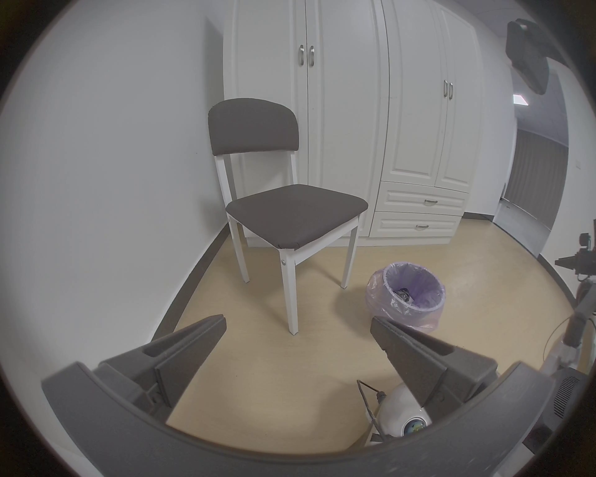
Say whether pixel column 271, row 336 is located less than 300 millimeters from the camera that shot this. no
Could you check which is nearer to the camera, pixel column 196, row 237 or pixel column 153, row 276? pixel column 153, row 276
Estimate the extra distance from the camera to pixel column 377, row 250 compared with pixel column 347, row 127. approximately 348 millimeters
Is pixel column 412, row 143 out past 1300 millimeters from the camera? no
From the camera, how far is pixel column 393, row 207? approximately 871 millimeters
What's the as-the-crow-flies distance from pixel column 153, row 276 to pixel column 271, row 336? approximately 519 millimeters
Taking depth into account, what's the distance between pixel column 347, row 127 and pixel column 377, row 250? approximately 760 millimeters
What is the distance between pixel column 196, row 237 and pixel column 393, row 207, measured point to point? approximately 1151 millimeters
